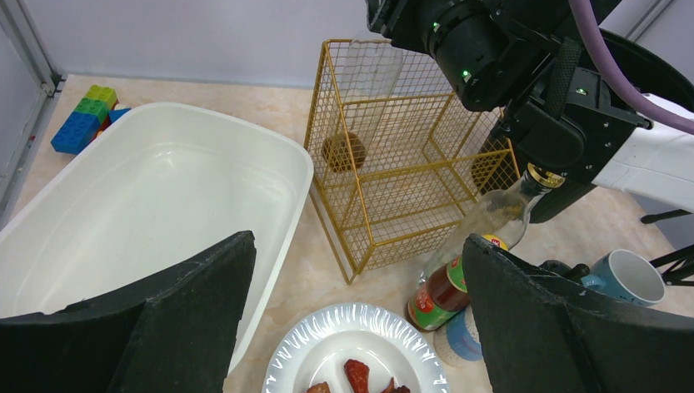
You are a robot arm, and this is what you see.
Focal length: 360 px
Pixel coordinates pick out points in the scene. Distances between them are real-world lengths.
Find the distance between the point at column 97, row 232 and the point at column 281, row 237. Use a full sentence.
From the point at column 97, row 232 to the point at column 281, row 237 it is 23.2 cm.
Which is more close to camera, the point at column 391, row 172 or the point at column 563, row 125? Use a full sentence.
The point at column 391, row 172 and the point at column 563, row 125 differ in depth, and the closer of them is the point at column 563, row 125.
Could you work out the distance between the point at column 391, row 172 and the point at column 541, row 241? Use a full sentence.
The 3D distance between the point at column 391, row 172 and the point at column 541, row 241 comes to 35.9 cm.
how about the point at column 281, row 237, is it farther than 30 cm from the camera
Yes.
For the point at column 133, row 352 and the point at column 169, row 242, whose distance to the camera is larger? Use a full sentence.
Seen from the camera, of the point at column 133, row 352 and the point at column 169, row 242 the further one is the point at column 169, row 242.
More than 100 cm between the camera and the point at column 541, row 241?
No.
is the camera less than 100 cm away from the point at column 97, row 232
Yes.
